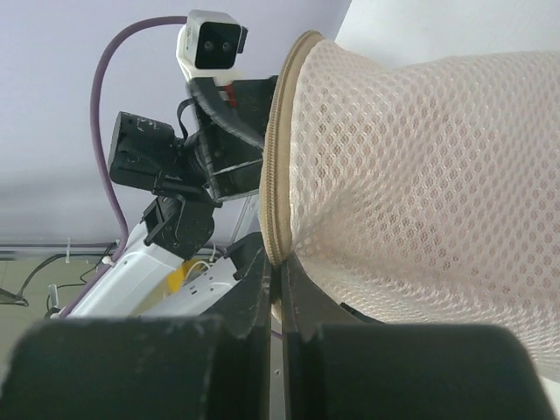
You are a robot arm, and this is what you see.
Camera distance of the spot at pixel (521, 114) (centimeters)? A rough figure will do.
16
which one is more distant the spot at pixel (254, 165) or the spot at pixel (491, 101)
spot at pixel (254, 165)
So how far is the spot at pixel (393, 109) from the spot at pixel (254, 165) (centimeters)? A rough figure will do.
14
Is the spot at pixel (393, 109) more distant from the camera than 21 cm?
Nope
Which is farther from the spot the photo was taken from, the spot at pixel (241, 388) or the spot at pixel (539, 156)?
spot at pixel (539, 156)
